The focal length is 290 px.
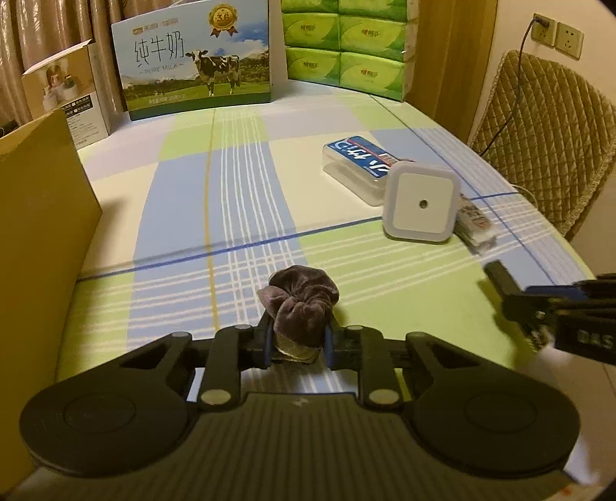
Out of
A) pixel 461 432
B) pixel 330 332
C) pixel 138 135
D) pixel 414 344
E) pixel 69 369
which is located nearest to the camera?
pixel 461 432

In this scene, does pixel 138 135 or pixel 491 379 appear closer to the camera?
pixel 491 379

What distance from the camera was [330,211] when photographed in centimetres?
26.4

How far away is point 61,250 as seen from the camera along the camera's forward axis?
0.18m

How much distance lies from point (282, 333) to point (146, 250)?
0.17 metres

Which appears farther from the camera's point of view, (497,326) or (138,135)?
(138,135)

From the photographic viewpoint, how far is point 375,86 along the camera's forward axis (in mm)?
486

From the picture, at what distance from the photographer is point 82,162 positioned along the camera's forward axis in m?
0.35

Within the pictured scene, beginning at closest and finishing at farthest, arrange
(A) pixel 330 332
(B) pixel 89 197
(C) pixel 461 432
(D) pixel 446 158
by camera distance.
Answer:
(C) pixel 461 432, (A) pixel 330 332, (B) pixel 89 197, (D) pixel 446 158

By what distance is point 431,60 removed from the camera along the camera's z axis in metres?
0.60

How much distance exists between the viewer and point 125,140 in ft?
1.26

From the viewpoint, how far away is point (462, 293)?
20.1 cm

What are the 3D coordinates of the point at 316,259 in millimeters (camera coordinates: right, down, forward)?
(13, 11, 226)

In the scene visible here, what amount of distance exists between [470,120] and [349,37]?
600mm

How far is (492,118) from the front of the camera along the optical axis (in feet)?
2.11

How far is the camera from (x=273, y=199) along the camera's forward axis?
0.28m

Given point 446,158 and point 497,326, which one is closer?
point 497,326

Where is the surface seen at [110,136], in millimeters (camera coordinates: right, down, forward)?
(-337, -194, 404)

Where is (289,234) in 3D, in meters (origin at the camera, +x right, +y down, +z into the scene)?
(-0.009, -0.009, 0.244)

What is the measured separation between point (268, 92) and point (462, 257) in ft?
1.32

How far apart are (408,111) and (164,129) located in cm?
42.1

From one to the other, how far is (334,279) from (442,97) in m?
0.78

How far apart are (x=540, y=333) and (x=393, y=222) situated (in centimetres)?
15.0
